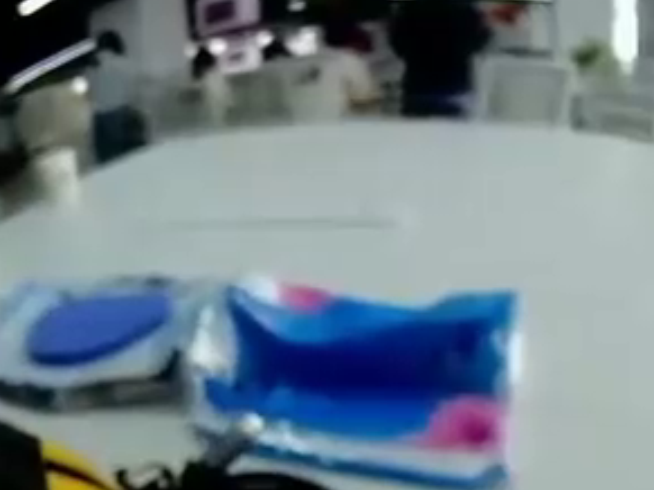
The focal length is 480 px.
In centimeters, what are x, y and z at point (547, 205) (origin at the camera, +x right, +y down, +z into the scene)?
(19.8, -4.4, 40.7)

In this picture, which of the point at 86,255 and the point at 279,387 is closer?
the point at 279,387

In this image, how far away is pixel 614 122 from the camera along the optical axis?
8.489 feet

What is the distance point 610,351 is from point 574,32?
5.519 metres

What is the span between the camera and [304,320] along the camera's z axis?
0.203 meters

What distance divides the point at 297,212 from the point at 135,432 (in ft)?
0.915

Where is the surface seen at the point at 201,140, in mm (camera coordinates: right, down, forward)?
(-284, -247, 1049)

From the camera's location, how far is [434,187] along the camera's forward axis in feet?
1.550

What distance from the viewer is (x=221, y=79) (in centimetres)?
290.5

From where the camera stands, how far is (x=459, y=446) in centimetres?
15.6

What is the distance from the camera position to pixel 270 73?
228.5 cm

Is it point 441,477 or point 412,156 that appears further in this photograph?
point 412,156

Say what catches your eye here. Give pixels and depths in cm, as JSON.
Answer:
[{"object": "blue oval lid", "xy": [79, 333], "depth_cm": 25.4}]

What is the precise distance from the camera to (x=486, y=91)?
1863mm

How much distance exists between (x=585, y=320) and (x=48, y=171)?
2.627 feet

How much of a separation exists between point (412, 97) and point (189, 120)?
1.350m

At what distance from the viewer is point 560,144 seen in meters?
0.681

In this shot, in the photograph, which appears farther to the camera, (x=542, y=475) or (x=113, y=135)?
(x=113, y=135)
